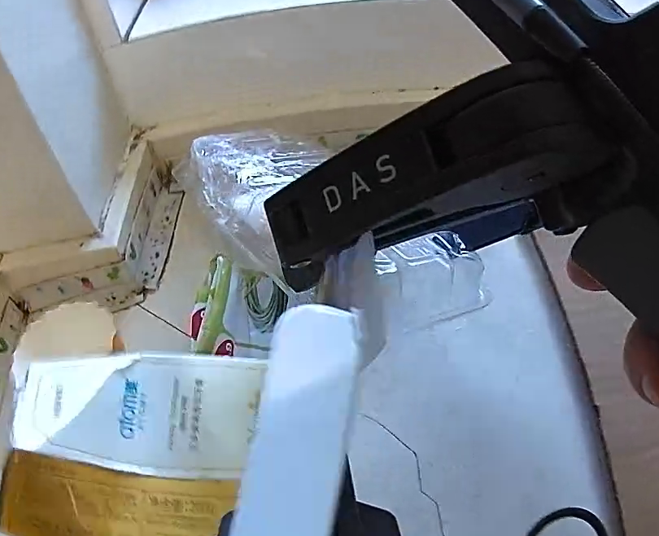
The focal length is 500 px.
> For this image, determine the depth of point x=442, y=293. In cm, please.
21.5 centimetres
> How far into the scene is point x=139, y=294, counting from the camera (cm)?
27.9 centimetres
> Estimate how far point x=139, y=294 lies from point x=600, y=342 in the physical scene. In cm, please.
25.6 centimetres
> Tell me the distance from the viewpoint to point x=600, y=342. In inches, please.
9.0 inches
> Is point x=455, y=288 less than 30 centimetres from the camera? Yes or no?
yes
